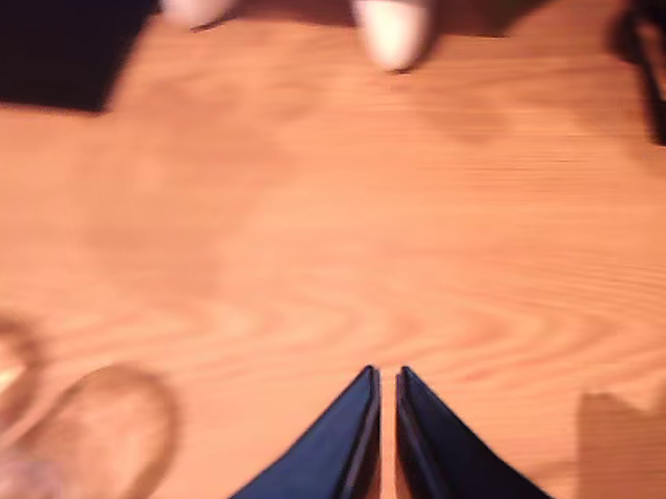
From the look of it, the spot at pixel (529, 150) is 14.6 inches from the camera.
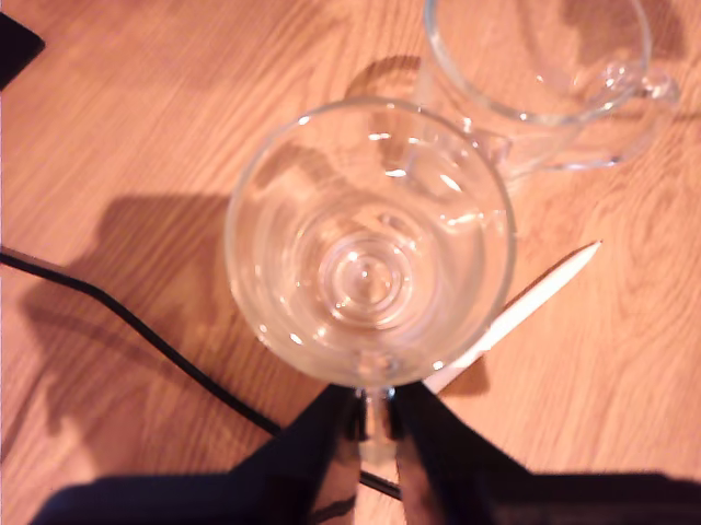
From the look of it, the spot at pixel (73, 194) is 9.2 inches from the camera.
